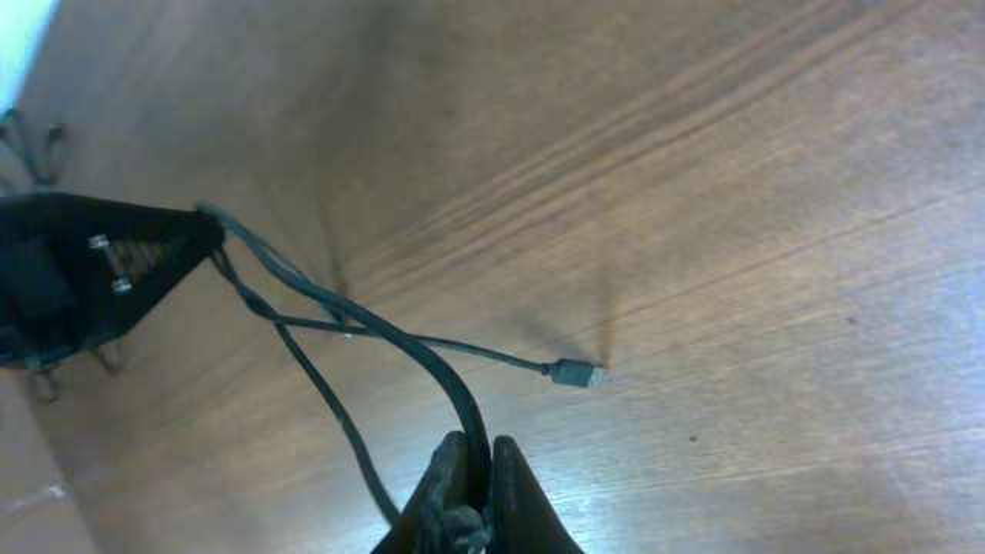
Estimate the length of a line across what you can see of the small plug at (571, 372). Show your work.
True size ≈ 3.6 cm
Opposite edges: (548, 369), (606, 377)
Size in the image = √((606 - 548)² + (377 - 369)²) = 59 px
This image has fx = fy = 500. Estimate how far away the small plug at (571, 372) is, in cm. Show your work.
Depth = focal length · true size / size in the image = 500 · 3.6 / 59 = 30.5 cm
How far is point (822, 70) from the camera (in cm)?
21.2
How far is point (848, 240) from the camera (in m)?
0.221
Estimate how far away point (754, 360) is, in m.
0.252
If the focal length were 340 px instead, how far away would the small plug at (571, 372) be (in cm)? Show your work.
Depth = focal length · true size / size in the image = 340 · 3.6 / 59 = 20.7 cm
